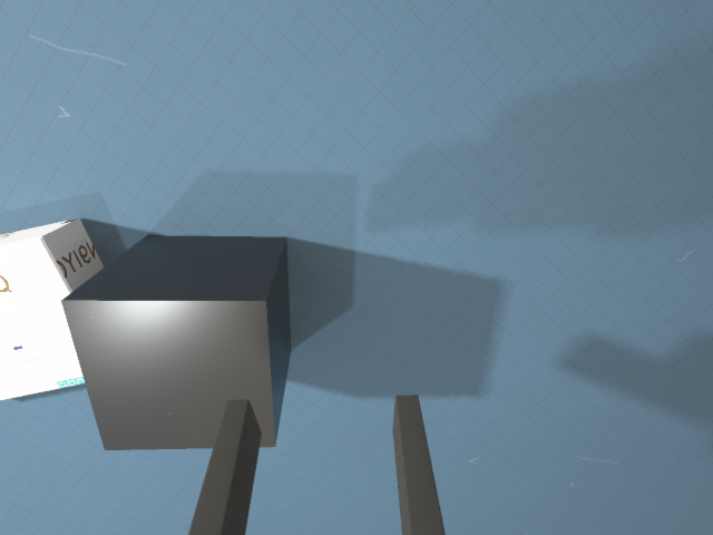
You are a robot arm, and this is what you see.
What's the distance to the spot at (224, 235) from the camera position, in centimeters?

18.3 cm

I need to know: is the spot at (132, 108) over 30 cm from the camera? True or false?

False

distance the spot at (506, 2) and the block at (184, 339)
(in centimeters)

16.9 cm

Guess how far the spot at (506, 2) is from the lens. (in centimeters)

15.2 cm

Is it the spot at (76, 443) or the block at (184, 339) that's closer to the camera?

The block at (184, 339)

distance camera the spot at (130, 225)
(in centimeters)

17.8 cm

